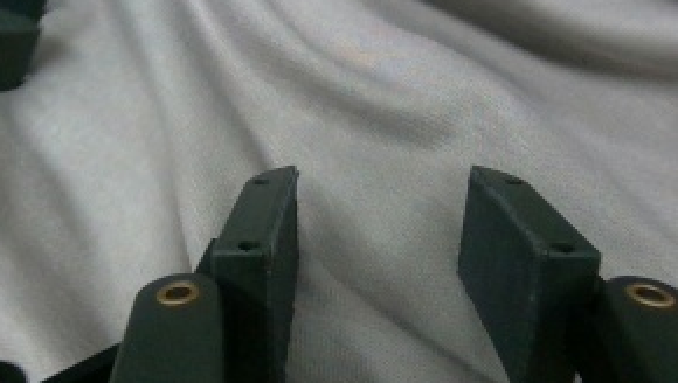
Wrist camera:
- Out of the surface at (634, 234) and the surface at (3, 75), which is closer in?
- The surface at (634, 234), by the look of it.
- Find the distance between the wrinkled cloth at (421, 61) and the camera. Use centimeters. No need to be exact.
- It's roughly 12 cm from the lens.
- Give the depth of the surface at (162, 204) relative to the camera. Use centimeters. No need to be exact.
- The surface at (162, 204) sits about 12 cm away.
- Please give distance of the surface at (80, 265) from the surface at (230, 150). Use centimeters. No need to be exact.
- That's roughly 4 cm.
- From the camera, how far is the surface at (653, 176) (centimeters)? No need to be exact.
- Estimated at 10 cm.
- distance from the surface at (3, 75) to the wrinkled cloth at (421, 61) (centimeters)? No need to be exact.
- About 11 cm.
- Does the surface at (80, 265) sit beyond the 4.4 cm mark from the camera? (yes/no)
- yes
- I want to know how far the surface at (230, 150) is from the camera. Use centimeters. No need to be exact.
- Depth: 12 cm.
